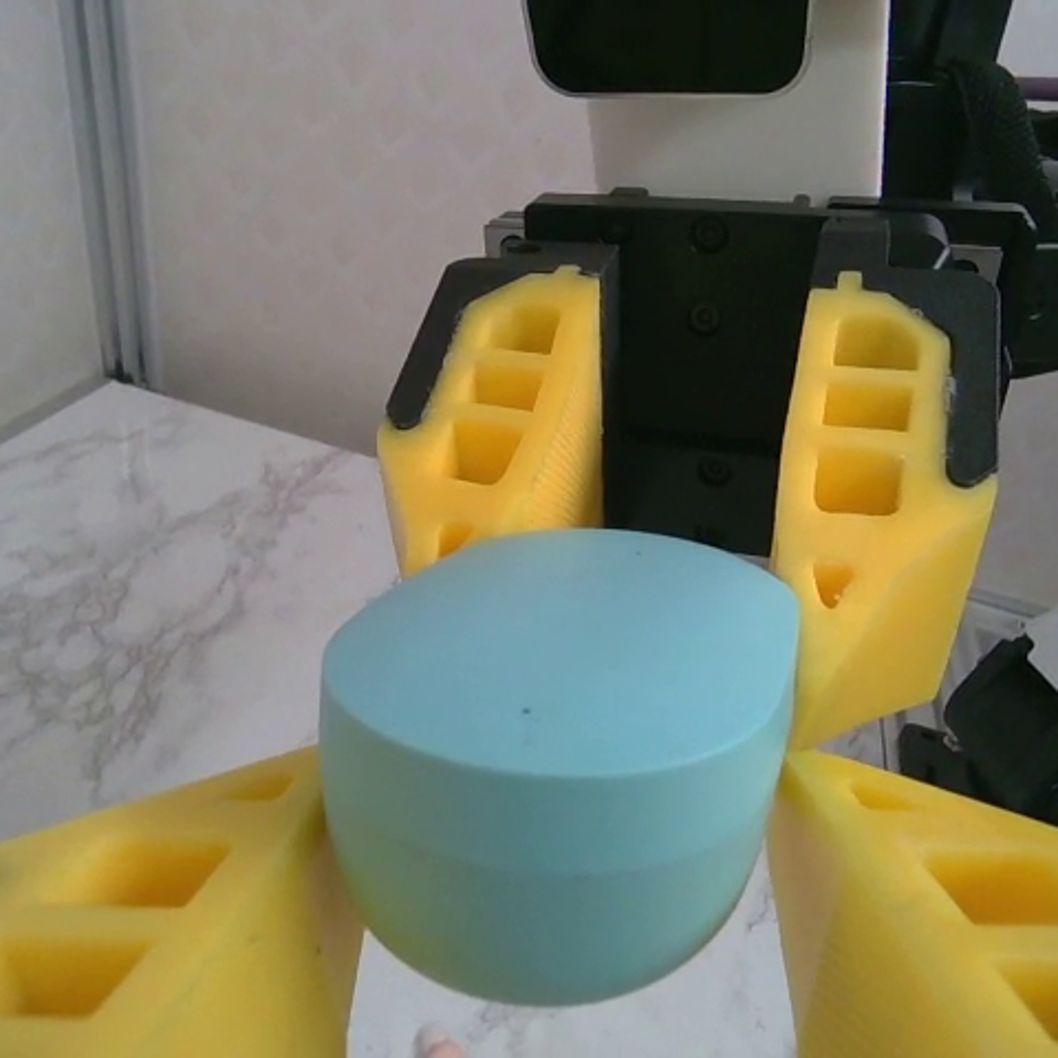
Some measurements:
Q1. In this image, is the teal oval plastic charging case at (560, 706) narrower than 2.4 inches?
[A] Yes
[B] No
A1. [A]

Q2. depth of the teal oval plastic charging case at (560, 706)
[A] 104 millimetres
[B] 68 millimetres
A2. [B]

